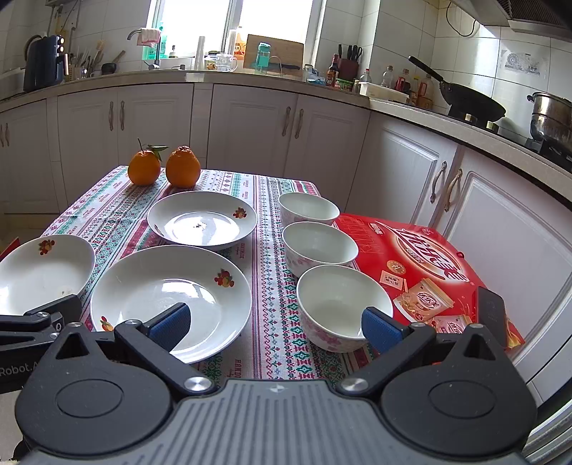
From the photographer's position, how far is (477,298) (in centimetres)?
40.1

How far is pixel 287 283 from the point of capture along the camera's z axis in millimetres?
361

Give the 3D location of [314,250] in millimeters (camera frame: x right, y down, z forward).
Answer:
(57, 8, 407)

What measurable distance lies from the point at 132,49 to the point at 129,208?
144.0 cm

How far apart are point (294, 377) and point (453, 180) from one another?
2.415ft

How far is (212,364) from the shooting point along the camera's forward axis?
9.38 inches

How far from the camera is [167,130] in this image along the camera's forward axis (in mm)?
1066

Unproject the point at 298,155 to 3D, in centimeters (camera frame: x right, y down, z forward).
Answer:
(10.3, -43.1, 123.2)

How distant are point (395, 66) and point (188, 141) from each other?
1.232 meters

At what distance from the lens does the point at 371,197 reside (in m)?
1.159

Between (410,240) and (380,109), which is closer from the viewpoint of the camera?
(410,240)

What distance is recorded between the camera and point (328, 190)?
4.458 feet

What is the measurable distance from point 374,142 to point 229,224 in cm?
96.5

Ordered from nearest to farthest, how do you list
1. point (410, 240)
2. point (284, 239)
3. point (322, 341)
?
point (322, 341) → point (284, 239) → point (410, 240)

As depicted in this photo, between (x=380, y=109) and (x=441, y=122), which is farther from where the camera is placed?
(x=380, y=109)

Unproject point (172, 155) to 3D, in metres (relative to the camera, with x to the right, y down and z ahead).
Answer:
(-0.227, -0.196, 0.523)

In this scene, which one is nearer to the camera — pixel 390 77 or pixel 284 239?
pixel 284 239

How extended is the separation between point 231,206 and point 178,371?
1.438 feet

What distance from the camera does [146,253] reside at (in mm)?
316

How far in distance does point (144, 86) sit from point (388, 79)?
1266 mm

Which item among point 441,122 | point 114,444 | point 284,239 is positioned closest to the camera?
point 114,444

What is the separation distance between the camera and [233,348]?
26.0 cm

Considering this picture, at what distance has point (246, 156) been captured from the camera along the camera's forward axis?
3.948ft
